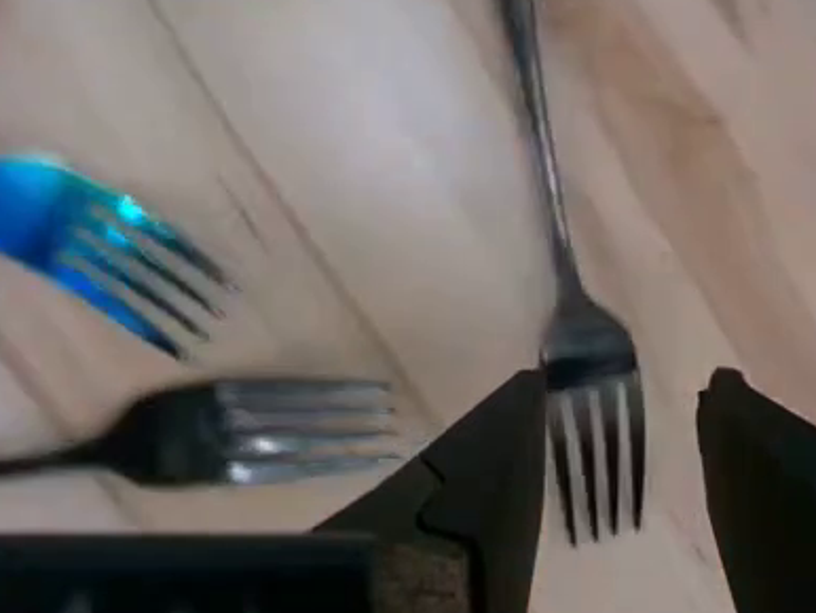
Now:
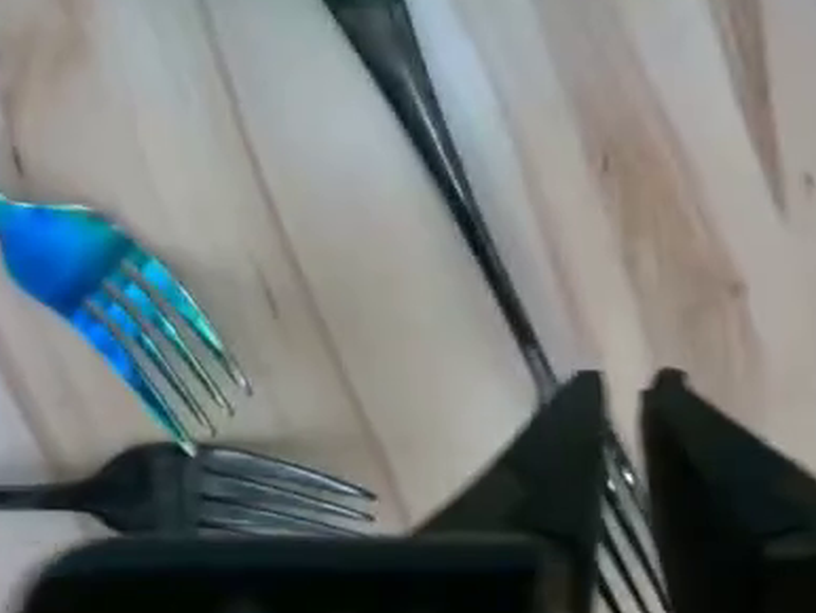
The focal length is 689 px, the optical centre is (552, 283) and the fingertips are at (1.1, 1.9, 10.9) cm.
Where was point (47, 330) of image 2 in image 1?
[26, 290]
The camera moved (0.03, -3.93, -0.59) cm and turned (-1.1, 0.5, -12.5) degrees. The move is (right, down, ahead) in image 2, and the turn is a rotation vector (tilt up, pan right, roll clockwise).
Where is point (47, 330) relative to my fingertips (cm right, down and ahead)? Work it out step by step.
Match in image 1: (26, 290)
Lens distortion: small
Corrected for the turn = (26, 290) rotated by (1.1, -0.5, 12.5) degrees = (28, 161)
Parallax in y = 161 - 330 = -169 px
Pixels from centre = 161 - 283 = -122 px
Depth = (focal length * move down - pixels from centre * move ahead) / parallax = (689 * (-3.93) - (-122) * (-0.59)) / (-169) = (-2707.77 - 71.98) / (-169) = -2779.75 / (-169) = 16.4 cm
Right of the camera: about -12.2 cm
Down from the camera: about 1.1 cm
From the fingertips = (right, down, depth) - fingertips = (-12.2, 1.1, 16.4) - (1.1, 1.9, 10.9) = (-13.3, -0.8, 5.5) cm
Would the fingertips close on that exact spot? no
